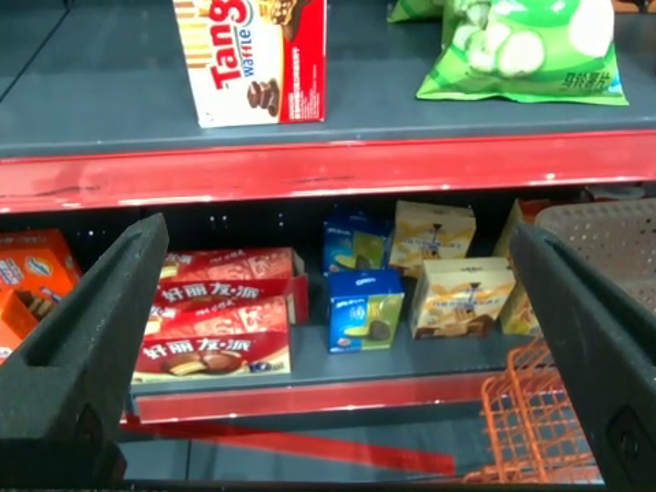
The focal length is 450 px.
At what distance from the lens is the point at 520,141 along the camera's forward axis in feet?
1.073

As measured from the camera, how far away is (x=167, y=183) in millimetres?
306

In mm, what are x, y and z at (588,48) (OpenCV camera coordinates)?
(189, -144, 332)

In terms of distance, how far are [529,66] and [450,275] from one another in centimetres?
28.7

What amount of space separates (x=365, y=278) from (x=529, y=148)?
277 millimetres

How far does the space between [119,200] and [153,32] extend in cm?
21.7

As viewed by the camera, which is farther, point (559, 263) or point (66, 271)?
point (66, 271)

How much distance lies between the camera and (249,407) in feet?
1.995

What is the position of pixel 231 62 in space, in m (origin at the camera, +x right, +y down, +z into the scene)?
(-0.062, -0.118, 0.285)

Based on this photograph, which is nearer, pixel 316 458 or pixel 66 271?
pixel 66 271

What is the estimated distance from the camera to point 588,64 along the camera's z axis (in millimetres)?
337

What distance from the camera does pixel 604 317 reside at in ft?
0.293

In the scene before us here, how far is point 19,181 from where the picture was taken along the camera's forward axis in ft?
0.987

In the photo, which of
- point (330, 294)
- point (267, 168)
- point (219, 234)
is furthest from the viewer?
point (219, 234)

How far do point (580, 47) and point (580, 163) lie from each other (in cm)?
8.3

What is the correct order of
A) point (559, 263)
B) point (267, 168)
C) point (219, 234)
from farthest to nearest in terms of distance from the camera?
1. point (219, 234)
2. point (267, 168)
3. point (559, 263)

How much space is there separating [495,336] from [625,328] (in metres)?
0.630

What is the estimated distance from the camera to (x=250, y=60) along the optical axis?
0.938 feet

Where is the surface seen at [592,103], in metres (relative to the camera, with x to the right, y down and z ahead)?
(0.204, -0.110, 0.354)

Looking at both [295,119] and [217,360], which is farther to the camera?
[217,360]

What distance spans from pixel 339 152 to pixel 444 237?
37.5 cm

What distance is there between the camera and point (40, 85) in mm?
359

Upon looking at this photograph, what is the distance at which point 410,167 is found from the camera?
321 millimetres
